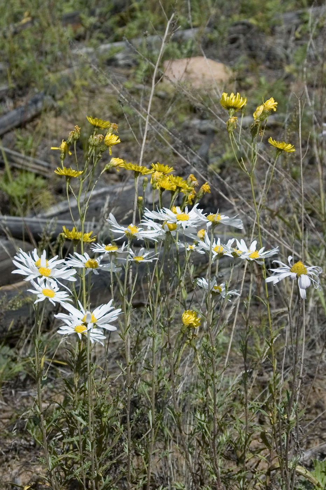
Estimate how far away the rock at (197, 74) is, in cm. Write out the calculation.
Endpoints: (164, 74), (231, 71)
Physical size ≈ 30.1 cm
Apparent size = √((231 - 164)² + (74 - 71)²) = 67 px
Focal length ≈ 1060 px
Depth = focal length · physical size / apparent size = 1060 · 30.1 / 67 = 476.2 cm
